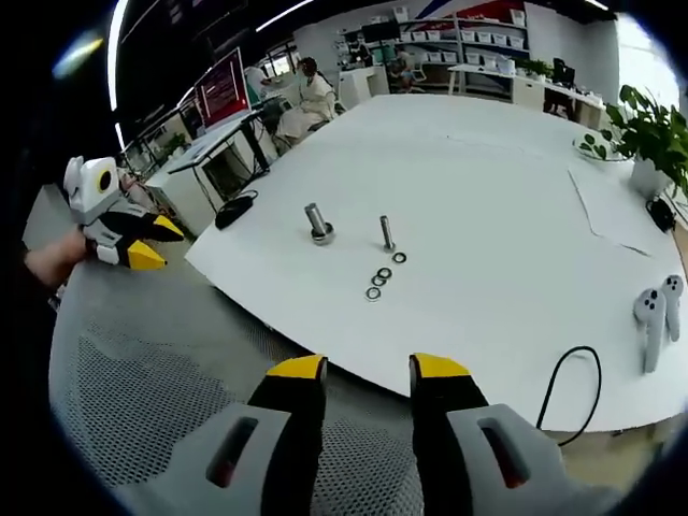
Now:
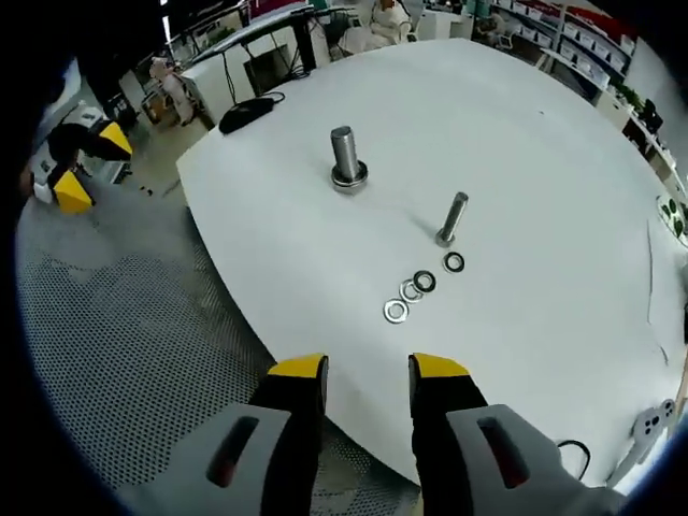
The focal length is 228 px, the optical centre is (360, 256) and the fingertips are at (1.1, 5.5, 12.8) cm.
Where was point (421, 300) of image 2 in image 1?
[386, 284]
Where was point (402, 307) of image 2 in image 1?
[375, 291]
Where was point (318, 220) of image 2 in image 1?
[311, 264]
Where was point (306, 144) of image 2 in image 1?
[285, 221]
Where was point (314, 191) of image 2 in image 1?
[301, 249]
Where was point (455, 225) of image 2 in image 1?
[389, 237]
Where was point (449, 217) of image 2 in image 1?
[384, 234]
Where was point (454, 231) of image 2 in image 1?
[391, 240]
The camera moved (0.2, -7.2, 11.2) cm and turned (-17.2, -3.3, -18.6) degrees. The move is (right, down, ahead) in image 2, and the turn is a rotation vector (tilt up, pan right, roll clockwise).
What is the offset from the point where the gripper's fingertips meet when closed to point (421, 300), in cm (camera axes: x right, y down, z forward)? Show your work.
Same point in image 1: (386, 284)
Lens distortion: small
Corrected for the turn = (386, 284) rotated by (17.2, 3.3, 18.6) degrees = (400, 225)
Parallax in y = 225 − 300 = -75 px
Pixels from centre = 225 − 256 = -31 px
Depth = (focal length × move down − pixels from centre × move ahead) / parallax = (228 × (-7.2) − (-31) × 11.2) / (-75) = (-1641.6 − (-347.2)) / (-75) = -1294.4 / (-75) = 17.3 cm
Right of the camera ≈ 4.8 cm
Down from the camera ≈ 3.4 cm
Offset = (right, down, depth) − fingertips = (4.8, 3.4, 17.3) − (1.1, 5.5, 12.8) = (3.7, -2.1, 4.5) cm
Between the fingers? no
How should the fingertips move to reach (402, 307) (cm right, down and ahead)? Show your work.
Same point in image 1: (375, 291)
Lens distortion: small
Corrected for the turn = (375, 291) rotated by (17.2, 3.3, 18.6) degrees = (387, 228)
Parallax in y = 228 − 307 = -79 px
Pixels from centre = 228 − 256 = -28 px
Depth = (focal length × move down − pixels from centre × move ahead) / parallax = (228 × (-7.2) − (-28) × 11.2) / (-79) = (-1641.6 − (-313.6)) / (-79) = -1328 / (-79) = 16.8 cm
Right of the camera = (x − centre x) × depth / focal length = (402 − 360) × 16.8 / 228 = 3.1 cm
Down from the camera = (y − centre y) × depth / focal length = (307 − 256) × 16.8 / 228 = 3.8 cm
Offset = (right, down, depth) − fingertips = (3.1, 3.8, 16.8) − (1.1, 5.5, 12.8) = (2.0, -1.7, 4.0) cm
Between the fingers? no
